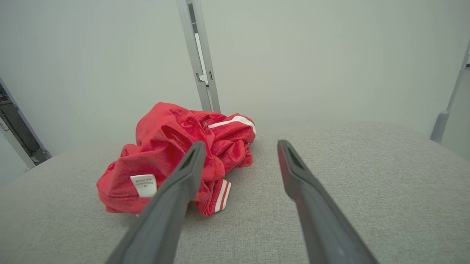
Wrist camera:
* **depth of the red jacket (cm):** 19.0
